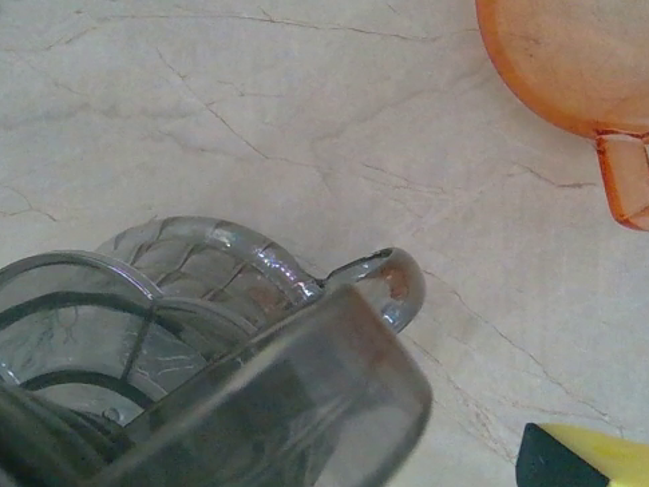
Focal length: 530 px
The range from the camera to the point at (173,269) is 19.5 centimetres.
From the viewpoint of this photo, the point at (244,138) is 19.8 centimetres away.
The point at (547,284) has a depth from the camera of 19.8 centimetres.
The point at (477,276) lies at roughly 19.8 centimetres from the camera.
